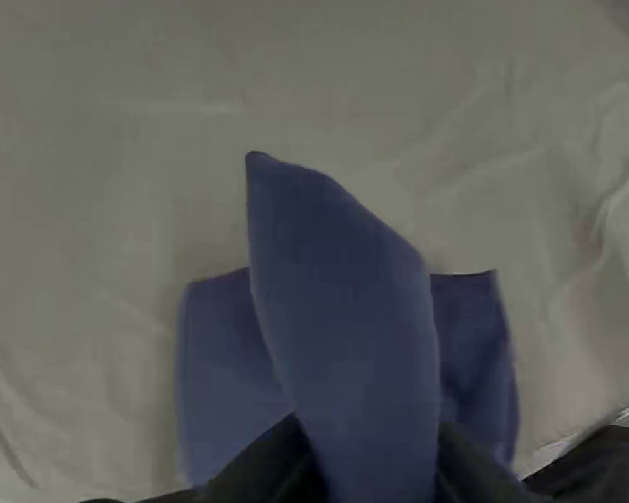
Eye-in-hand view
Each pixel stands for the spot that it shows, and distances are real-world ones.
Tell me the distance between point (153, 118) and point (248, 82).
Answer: 9.0 centimetres
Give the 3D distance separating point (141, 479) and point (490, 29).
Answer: 58.0 centimetres
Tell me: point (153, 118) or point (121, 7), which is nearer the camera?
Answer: Point (153, 118)
